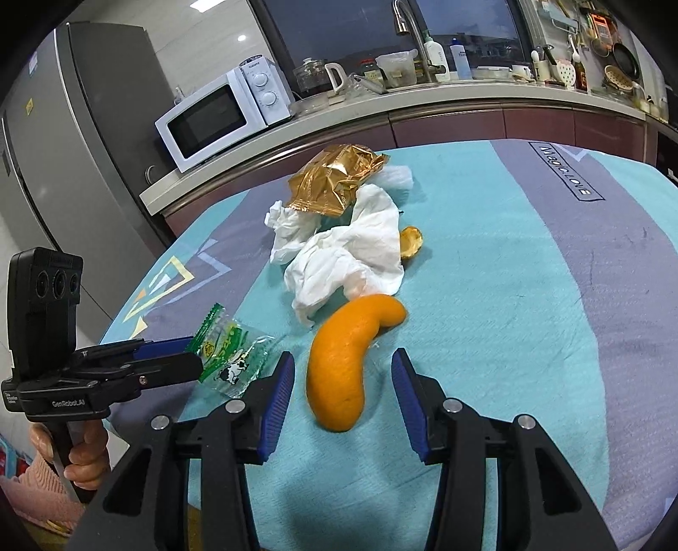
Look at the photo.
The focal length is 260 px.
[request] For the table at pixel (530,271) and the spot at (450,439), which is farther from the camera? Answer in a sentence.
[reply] It would be the table at pixel (530,271).
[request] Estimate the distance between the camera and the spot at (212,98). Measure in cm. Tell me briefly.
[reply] 58.5 cm.
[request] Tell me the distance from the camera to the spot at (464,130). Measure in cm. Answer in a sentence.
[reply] Its depth is about 52.6 cm.
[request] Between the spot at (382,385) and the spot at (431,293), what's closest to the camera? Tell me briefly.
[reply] The spot at (382,385), by the look of it.
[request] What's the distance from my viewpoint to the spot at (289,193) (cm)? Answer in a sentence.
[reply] The depth is 35.7 cm.
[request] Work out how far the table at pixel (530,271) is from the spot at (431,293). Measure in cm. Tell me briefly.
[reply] Approximately 7.0 cm.
